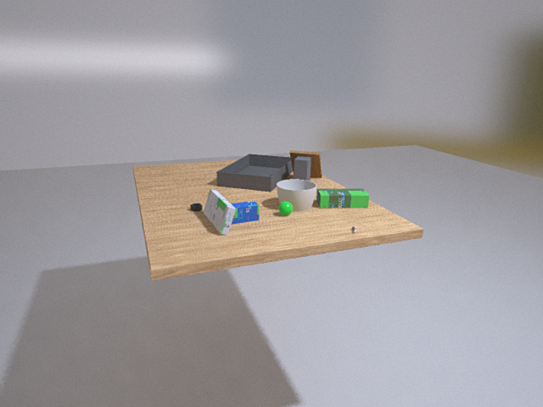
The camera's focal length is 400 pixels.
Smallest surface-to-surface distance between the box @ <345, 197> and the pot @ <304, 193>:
14 mm
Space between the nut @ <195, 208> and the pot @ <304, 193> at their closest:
242 mm
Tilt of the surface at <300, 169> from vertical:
0°
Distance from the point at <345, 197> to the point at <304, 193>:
148 mm
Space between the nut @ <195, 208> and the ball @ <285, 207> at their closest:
242 mm
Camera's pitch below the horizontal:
19°
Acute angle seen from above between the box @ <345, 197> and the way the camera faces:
86°
